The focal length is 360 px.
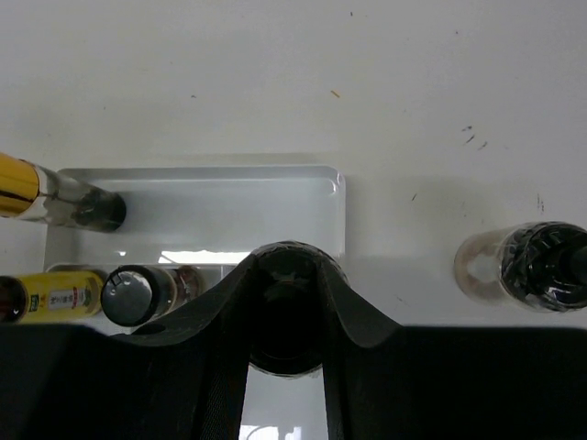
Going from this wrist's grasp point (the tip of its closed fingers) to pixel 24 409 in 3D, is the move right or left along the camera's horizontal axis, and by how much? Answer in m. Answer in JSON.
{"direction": "left", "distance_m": 0.018}

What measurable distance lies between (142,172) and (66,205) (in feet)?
0.308

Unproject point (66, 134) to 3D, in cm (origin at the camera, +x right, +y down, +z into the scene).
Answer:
(-24.8, -8.7, 37.5)

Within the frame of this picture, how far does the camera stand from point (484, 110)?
35.4cm

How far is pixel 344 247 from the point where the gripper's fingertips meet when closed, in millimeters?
198

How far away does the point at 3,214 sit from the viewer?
0.233m

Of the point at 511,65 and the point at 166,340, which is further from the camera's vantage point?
the point at 511,65

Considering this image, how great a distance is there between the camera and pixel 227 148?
362mm

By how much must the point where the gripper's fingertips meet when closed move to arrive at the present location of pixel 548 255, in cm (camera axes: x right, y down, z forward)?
(16.0, 0.5, 7.2)

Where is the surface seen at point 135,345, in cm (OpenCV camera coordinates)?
(-2.0, 1.5, 4.3)

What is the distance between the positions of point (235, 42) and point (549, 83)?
32.3cm

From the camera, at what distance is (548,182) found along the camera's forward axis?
340 millimetres

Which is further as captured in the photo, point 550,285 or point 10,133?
point 10,133

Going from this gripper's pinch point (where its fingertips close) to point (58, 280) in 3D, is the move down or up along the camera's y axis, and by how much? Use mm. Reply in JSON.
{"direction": "down", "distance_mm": 30}

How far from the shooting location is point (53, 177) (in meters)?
0.266

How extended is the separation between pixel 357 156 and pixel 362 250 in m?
0.093

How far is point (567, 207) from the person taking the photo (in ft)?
1.102

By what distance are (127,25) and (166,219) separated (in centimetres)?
22.3

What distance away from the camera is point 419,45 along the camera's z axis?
36.8cm

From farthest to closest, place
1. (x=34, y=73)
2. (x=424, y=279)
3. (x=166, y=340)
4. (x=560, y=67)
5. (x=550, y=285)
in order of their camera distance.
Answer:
(x=34, y=73) > (x=560, y=67) > (x=424, y=279) > (x=550, y=285) > (x=166, y=340)

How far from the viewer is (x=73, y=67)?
0.386 m

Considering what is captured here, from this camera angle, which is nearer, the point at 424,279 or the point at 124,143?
the point at 424,279

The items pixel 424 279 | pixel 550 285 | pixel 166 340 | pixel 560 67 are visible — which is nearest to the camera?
pixel 166 340

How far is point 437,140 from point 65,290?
354 mm

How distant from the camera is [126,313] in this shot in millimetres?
234

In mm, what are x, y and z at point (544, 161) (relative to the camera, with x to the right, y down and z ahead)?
(234, -54, 343)

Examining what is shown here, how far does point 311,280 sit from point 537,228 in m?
0.178
